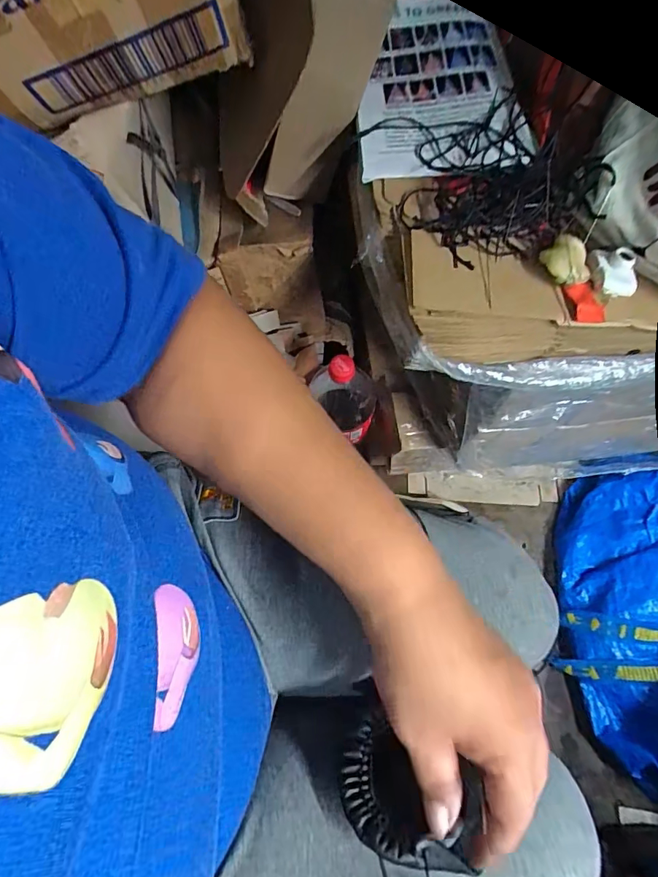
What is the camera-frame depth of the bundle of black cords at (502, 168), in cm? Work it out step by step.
Opposite edges: (391, 221), (614, 170)
Actual size across the view: about 20.3 cm
Apparent size = sqrt((614 - 391)^2 + (221 - 170)^2) = 229 px
Focal length: about 460 px
Distance from the camera = focal length * actual size / apparent size = 460 * 20.3 / 229 = 40.8 cm
